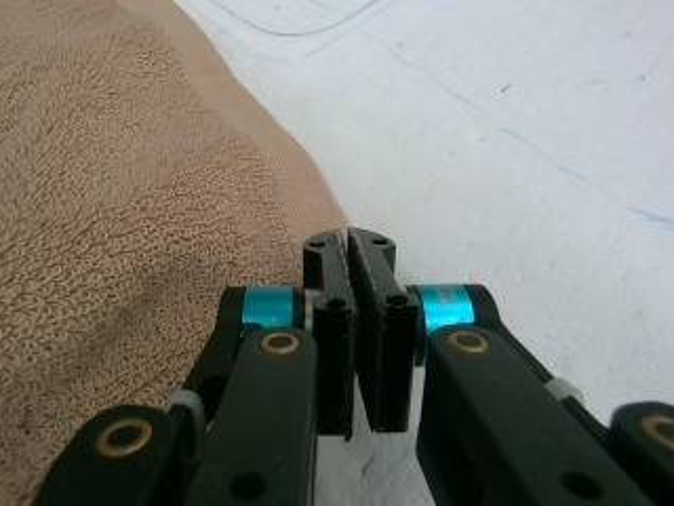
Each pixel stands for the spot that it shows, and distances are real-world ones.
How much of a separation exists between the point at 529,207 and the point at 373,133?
5.0cm

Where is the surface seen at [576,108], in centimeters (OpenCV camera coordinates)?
(7.2, -4.4, 14.6)

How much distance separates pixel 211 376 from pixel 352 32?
137 millimetres

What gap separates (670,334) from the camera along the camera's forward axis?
11.6cm

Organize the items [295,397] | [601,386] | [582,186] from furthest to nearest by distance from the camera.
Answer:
[582,186]
[601,386]
[295,397]

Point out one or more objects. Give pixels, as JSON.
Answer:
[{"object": "towel", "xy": [41, 211]}]

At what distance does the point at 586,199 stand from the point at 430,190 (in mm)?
42

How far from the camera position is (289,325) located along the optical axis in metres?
0.079

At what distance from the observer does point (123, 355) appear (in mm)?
96

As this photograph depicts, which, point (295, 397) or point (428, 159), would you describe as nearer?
point (295, 397)

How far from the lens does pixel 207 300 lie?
104 mm

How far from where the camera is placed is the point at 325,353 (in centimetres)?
7.8

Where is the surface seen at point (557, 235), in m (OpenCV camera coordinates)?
(0.059, -0.005, 0.128)

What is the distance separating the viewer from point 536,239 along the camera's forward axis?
0.128 metres

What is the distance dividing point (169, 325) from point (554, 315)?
93 mm

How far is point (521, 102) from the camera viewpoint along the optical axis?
0.147 m

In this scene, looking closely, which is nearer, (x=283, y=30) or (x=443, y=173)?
(x=443, y=173)

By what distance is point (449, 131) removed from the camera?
0.143m
